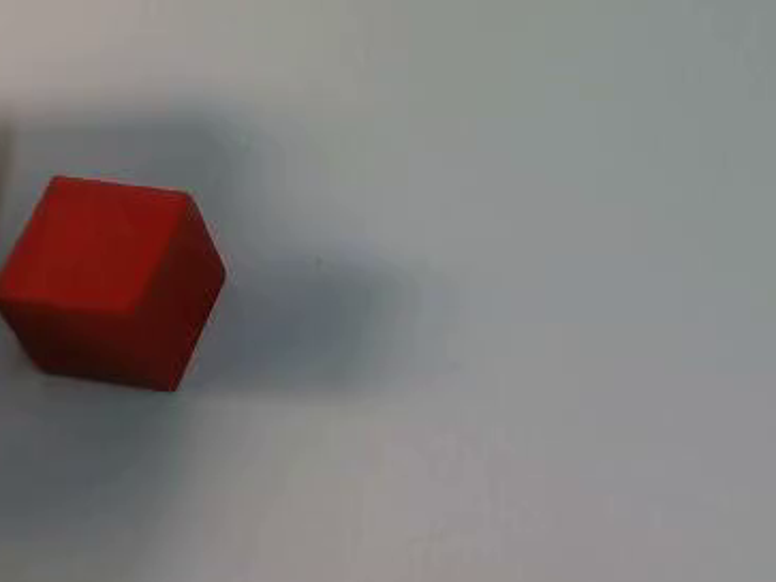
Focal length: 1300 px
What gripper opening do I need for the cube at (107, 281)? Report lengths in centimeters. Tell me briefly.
Edge to edge, the cube at (107, 281) spans 6.8 cm.

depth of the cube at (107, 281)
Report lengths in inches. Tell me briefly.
Measured from the camera, the cube at (107, 281) is 16.1 in away.

